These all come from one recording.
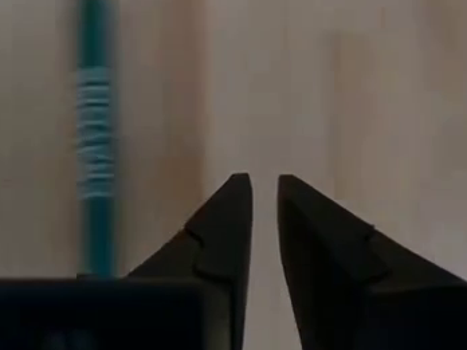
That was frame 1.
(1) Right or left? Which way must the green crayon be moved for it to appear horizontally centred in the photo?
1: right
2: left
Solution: 1
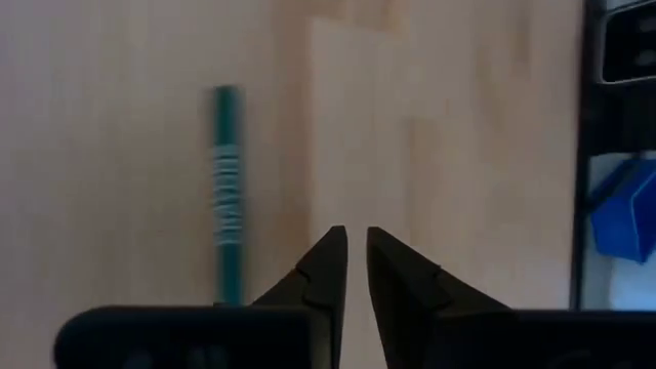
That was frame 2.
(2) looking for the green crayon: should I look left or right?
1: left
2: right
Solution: 1
